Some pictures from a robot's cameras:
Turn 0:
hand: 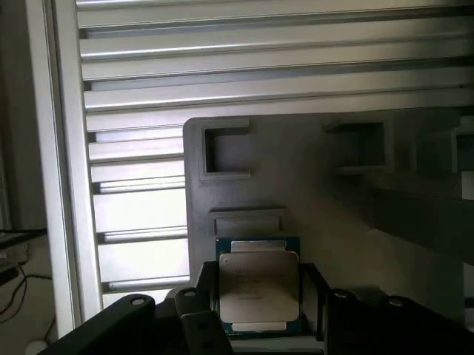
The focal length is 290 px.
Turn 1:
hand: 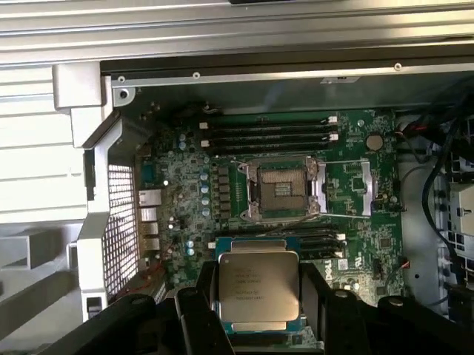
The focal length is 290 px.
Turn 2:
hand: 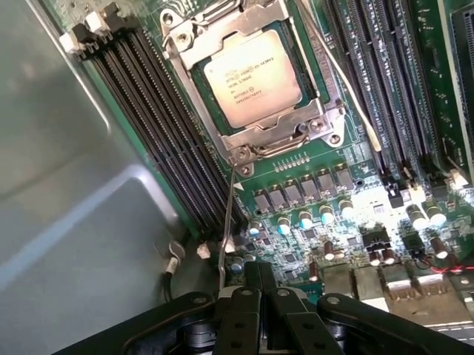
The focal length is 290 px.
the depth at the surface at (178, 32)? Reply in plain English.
15 centimeters.
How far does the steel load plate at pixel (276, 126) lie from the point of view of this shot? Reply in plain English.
About 16 centimeters.
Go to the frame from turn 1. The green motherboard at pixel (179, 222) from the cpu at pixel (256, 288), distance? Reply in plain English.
Somewhere around 22 centimeters.
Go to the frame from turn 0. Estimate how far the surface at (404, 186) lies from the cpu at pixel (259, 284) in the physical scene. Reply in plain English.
15 centimeters or so.
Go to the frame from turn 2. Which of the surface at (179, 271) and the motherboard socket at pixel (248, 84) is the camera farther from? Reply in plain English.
I think the surface at (179, 271).
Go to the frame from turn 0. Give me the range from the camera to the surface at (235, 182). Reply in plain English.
Close to 22 centimeters.
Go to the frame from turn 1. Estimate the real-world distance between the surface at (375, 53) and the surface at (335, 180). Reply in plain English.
Around 18 centimeters, point to point.
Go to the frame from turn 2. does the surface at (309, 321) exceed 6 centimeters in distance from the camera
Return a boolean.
True
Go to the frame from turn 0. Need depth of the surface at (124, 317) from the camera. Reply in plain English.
The surface at (124, 317) sits about 9 centimeters away.
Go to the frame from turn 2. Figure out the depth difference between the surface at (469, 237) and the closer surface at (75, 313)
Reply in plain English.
About 5 centimeters.
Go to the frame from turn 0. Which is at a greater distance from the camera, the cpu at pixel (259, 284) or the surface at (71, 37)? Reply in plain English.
I think the surface at (71, 37).
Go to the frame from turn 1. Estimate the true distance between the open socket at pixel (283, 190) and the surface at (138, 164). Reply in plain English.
Best guess: 17 centimeters.
